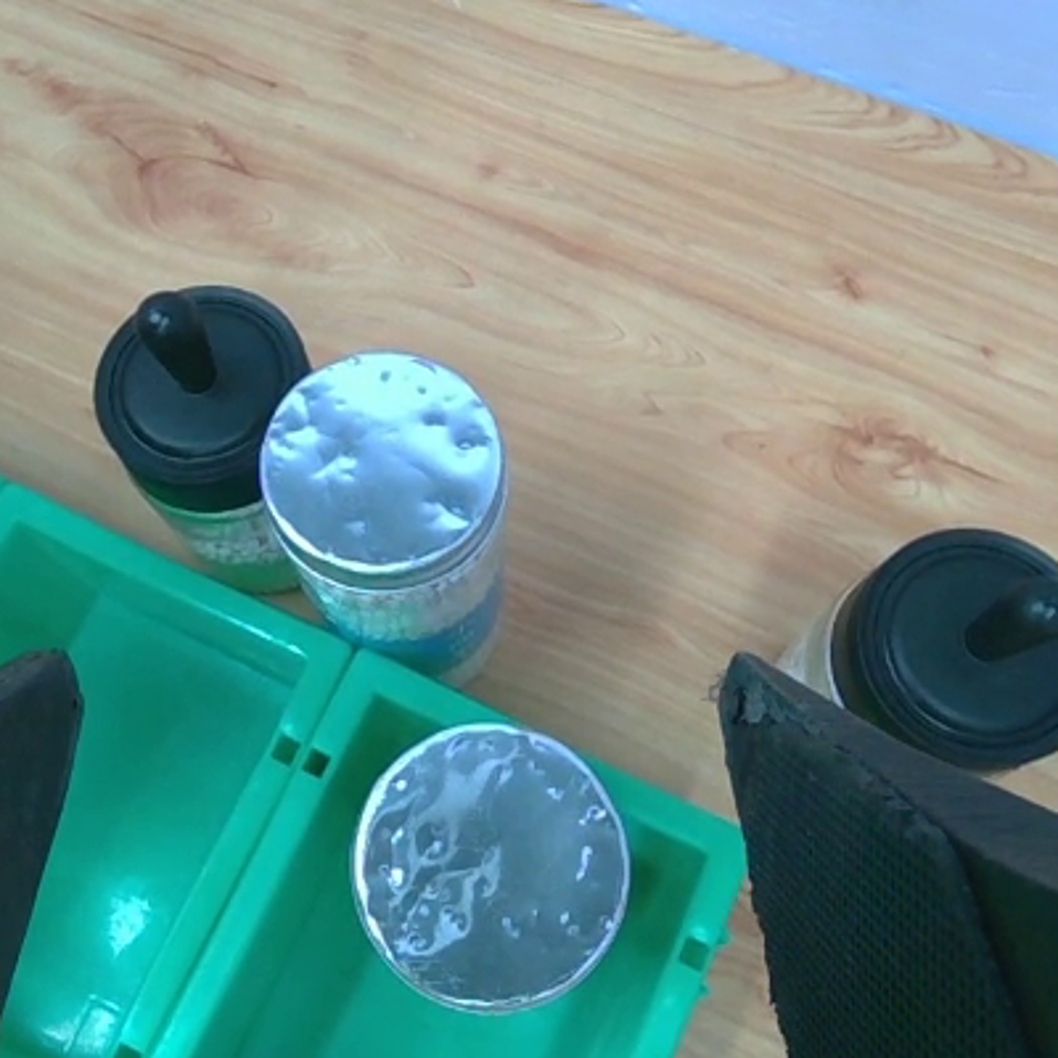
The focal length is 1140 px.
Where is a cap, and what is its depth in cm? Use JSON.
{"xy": [966, 636], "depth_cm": 28.3}
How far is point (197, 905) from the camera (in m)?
0.305
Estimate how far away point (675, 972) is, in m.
0.292
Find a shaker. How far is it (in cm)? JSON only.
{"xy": [204, 358], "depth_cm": 30.4}
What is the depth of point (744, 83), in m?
0.472
